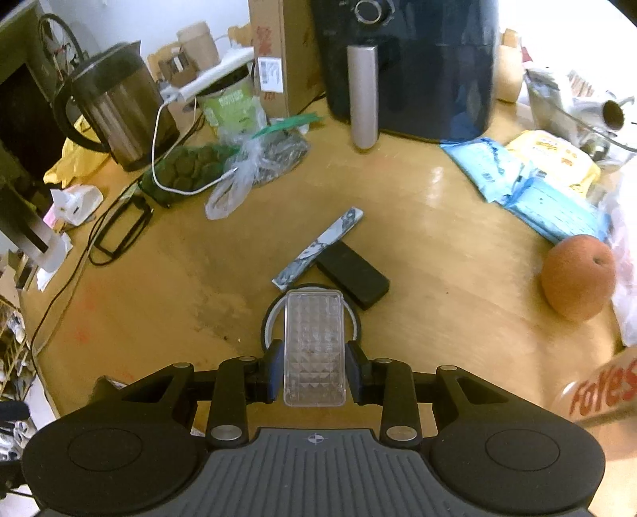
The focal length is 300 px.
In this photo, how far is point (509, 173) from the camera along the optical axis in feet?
0.910

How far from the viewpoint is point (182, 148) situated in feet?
1.297

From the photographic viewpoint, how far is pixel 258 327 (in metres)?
0.269

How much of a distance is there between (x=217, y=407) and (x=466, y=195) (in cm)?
33.5

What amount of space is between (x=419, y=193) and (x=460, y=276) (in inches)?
4.51

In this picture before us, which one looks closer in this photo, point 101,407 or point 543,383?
point 101,407

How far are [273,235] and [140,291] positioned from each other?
7.15 inches

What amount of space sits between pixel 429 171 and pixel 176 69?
368 mm

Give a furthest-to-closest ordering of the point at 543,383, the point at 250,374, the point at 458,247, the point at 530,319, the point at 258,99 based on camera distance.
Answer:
the point at 258,99
the point at 458,247
the point at 530,319
the point at 543,383
the point at 250,374

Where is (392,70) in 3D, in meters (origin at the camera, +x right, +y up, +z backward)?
(0.093, 0.248, -0.288)

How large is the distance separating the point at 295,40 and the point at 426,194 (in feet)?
0.955

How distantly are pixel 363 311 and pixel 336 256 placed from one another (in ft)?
0.189

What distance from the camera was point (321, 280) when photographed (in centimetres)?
28.2

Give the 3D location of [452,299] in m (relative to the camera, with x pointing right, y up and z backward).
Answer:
(0.122, -0.021, -0.245)

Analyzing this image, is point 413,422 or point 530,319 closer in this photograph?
point 413,422

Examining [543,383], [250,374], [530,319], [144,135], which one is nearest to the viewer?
[250,374]

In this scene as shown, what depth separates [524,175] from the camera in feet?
0.865

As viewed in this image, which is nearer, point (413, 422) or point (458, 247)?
point (413, 422)

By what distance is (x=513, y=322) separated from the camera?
0.724 ft

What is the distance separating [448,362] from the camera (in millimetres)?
218

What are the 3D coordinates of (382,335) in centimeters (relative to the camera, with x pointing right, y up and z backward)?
(5.6, -5.0, -24.3)

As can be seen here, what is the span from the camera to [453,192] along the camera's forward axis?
31.0cm

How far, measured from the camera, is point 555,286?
0.645 ft
